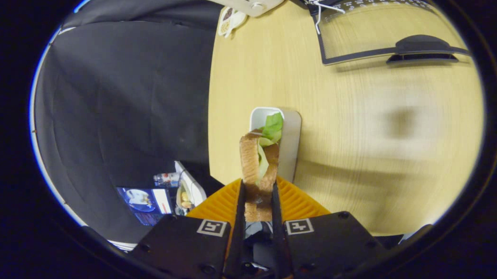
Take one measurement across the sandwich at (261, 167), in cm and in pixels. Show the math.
Actual span: about 3.1 cm
Opposite edges: (241, 165), (277, 169)
Apparent span = sqrt((277 - 241)^2 + (169 - 165)^2) = 36 px
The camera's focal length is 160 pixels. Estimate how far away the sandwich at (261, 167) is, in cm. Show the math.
Distance from the camera = focal length * actual span / apparent span = 160 * 3.1 / 36 = 13.8 cm
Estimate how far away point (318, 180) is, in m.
0.207
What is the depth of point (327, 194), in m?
0.194
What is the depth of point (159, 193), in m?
0.595
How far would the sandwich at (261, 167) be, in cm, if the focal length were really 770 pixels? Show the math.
Distance from the camera = focal length * actual span / apparent span = 770 * 3.1 / 36 = 66.3 cm
